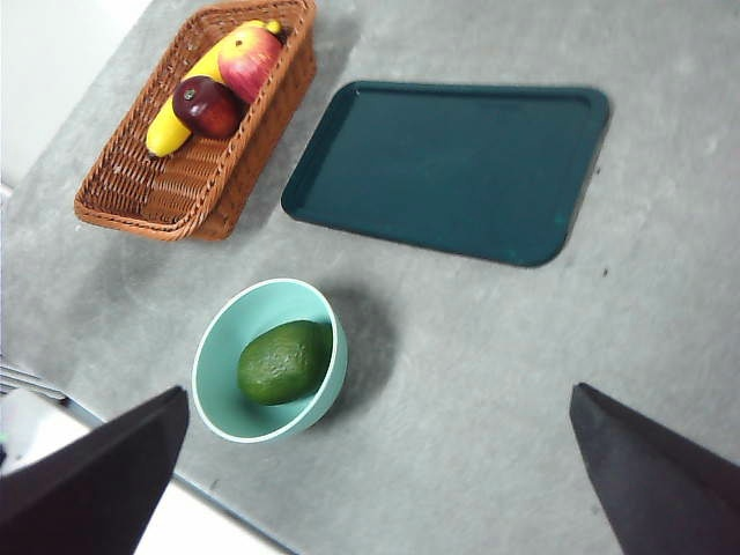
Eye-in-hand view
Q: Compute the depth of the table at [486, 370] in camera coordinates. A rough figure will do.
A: 36 centimetres.
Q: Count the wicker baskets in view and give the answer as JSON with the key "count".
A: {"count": 1}
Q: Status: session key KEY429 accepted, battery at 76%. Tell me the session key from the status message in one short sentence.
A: The session key is KEY429.
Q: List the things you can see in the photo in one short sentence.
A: I can see a wicker basket with a banana and two reddish round fruits, a dark teal tray, and a light teal bowl holding an avocado on a grey surface.
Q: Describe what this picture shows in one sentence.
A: A gripper's dark fingers frame a grey tabletop with a brown wicker basket of fruit, a flat dark tray, and a pale teal bowl with a green avocado in it.
